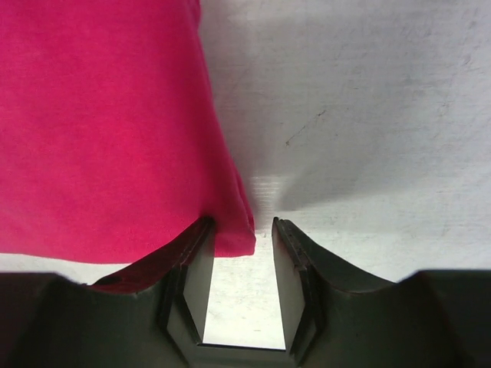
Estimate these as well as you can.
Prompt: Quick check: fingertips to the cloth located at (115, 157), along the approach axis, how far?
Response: About 0.3 inches.

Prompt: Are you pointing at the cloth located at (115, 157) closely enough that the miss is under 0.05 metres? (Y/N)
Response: N.

